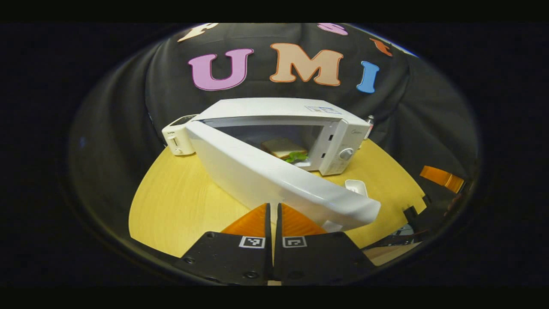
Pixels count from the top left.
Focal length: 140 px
**Question:** From where this photo was taken, how far away is the point at <217, 120>?
**Answer:** 24.9 cm

**Question:** Tell me the distance from the camera to the white toaster @ <176, 138>.
**Answer:** 43.9 cm

**Question:** How far off is the sandwich @ <284, 148> from the white toaster @ <176, 138>?
**Answer:** 42.2 cm

**Question:** Could you work out the distance between the point at <209, 115> and the white microwave @ <275, 109>?
**Answer:** 14.7 cm

